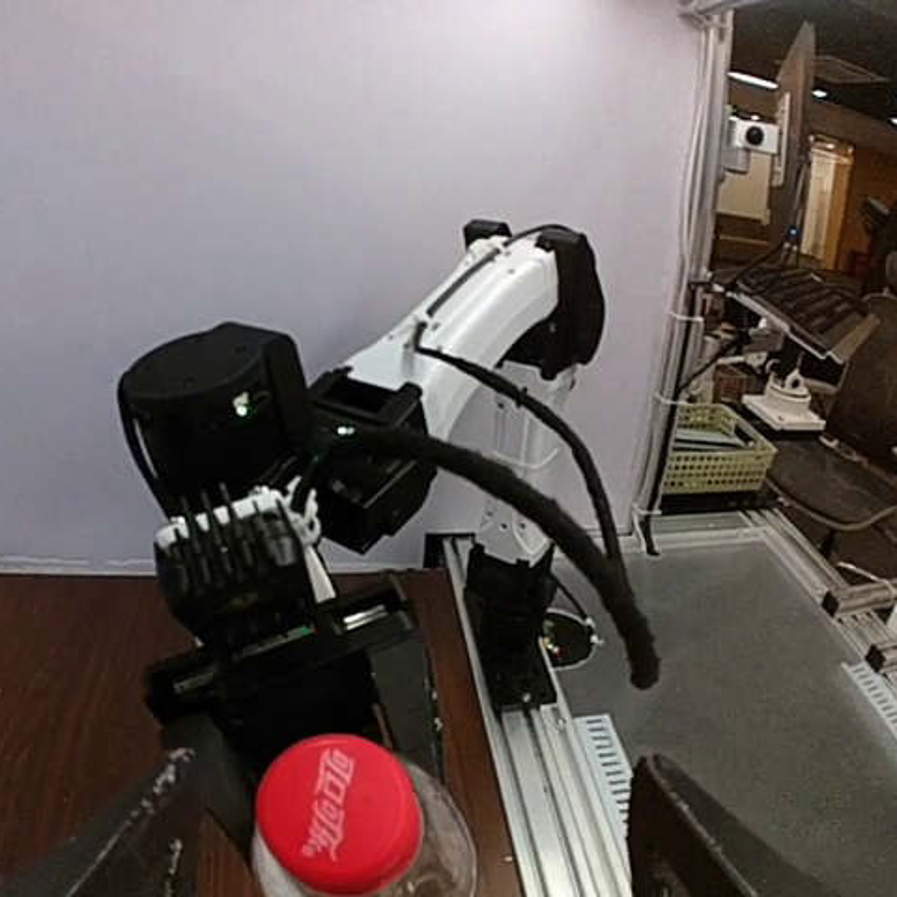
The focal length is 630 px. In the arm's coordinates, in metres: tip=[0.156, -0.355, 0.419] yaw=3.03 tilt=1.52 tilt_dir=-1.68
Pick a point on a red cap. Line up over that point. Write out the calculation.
Red cap: at (337, 808)
Where the gripper would land: (416, 826)
Gap right in the image ≈ -0.014 m
Gap up in the image ≈ 0.002 m
Image right, in the arm's axes = (cos(yaw), sin(yaw)) = (cos(3.03), sin(3.03)) = (-0.994, 0.111)
Image up, in the arm's axes = (-sin(yaw), cos(yaw)) = (-0.111, -0.994)
Move = gap right × image right + gap up × image up = -0.014 × (-0.994, 0.111) + 0.002 × (-0.111, -0.994) = (0.014, -0.004) m
Target = tip + move = (0.156, -0.355) + (0.014, -0.004) = (0.170, -0.359) m
Length of the move = √(0.014² + (-0.004)²) = 0.015 m
Lined up before the move (within 0.02 m)? 0.015 < 0.02, so yes
